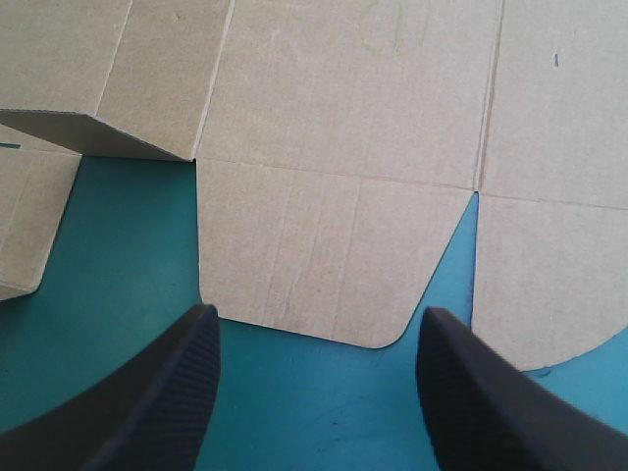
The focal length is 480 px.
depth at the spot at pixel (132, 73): 14 inches
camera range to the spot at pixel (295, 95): 13 inches
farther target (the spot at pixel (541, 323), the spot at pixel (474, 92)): the spot at pixel (474, 92)
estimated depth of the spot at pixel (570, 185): 11 inches
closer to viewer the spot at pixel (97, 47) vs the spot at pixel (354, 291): the spot at pixel (354, 291)
